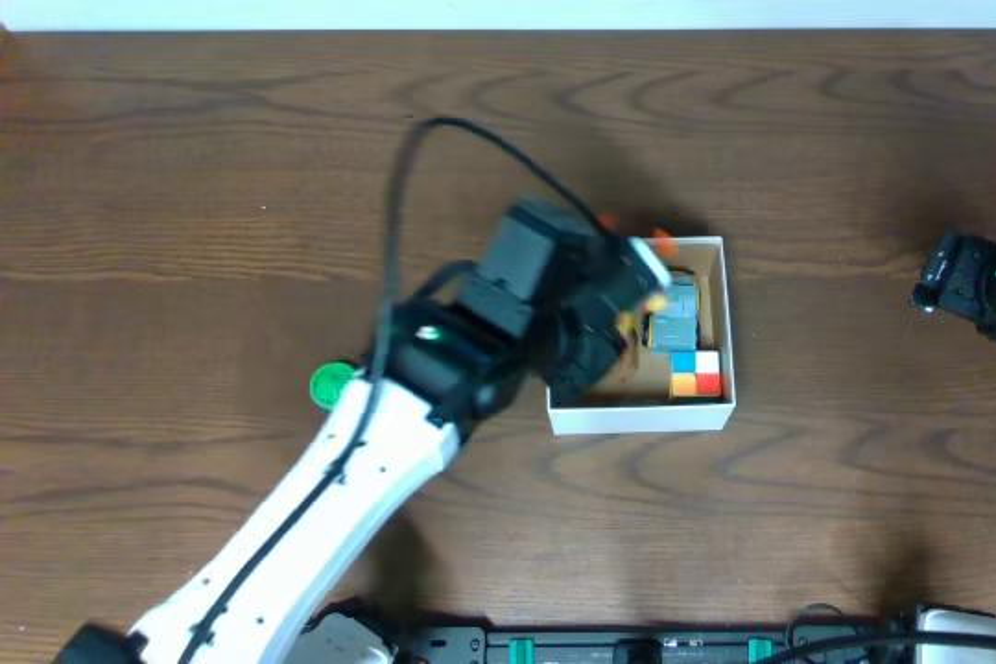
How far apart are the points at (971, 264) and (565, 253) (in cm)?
35.6
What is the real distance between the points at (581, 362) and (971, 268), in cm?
32.4
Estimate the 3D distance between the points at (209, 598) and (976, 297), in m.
0.58
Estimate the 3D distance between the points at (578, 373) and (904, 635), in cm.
35.8
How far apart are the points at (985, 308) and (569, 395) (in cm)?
33.4
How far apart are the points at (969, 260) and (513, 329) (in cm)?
39.0
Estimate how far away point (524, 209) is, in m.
0.51
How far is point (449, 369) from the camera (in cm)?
47.0
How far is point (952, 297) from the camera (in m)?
0.68
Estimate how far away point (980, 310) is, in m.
0.67
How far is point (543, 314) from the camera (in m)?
0.59
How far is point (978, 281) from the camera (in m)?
0.67
